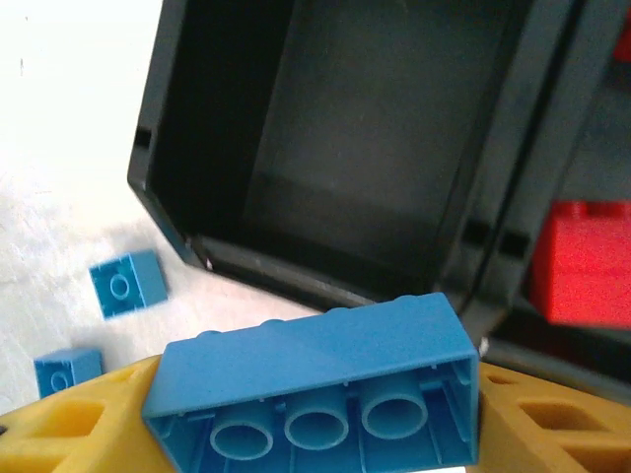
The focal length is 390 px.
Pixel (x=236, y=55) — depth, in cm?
The depth is 16 cm.
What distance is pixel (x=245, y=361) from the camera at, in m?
0.07 m or so.
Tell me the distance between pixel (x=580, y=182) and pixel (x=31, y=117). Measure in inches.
Just about 12 in.
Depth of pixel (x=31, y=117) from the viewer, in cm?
Approximately 25 cm.
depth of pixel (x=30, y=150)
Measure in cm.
I'd estimate 25 cm.
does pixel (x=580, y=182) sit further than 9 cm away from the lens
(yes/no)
yes
